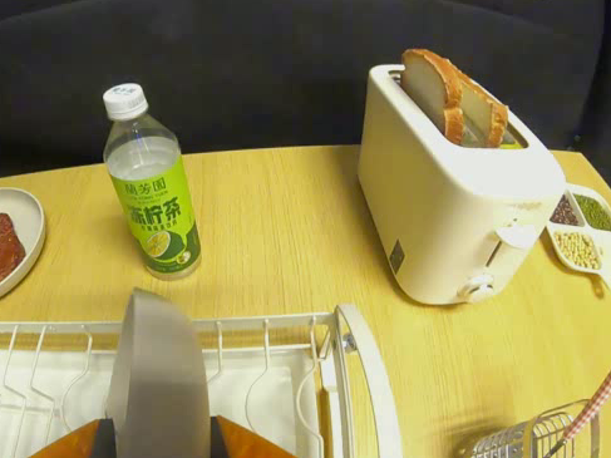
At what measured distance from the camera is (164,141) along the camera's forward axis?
0.29m

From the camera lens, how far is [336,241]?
0.43 meters

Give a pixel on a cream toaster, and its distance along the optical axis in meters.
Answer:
[453,193], 0.284 meters

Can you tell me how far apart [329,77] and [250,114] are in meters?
0.13

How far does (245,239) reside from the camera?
43.0 cm

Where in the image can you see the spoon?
(604,390)

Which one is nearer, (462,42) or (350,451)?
(350,451)

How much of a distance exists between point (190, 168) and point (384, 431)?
0.44m

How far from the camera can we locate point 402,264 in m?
0.38

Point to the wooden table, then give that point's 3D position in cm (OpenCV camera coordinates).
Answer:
(302, 220), at (-0.2, -1.1, 45.4)

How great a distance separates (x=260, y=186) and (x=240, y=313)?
0.19 metres

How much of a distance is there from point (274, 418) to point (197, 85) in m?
0.47

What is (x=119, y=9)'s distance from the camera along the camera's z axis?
401 mm

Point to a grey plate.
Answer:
(159,356)

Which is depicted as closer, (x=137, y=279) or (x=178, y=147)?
(x=178, y=147)

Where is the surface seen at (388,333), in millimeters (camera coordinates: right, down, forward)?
(80, 103, 358)

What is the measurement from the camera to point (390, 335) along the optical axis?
0.36m

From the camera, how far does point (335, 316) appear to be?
0.27 metres

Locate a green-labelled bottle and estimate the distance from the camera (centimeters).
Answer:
(153, 190), 29.6 centimeters

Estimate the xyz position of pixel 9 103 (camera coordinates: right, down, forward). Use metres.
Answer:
(-0.394, -0.220, 0.445)

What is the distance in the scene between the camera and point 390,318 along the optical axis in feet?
1.22

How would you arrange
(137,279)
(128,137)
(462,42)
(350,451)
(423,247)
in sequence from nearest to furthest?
(350,451) → (128,137) → (423,247) → (137,279) → (462,42)
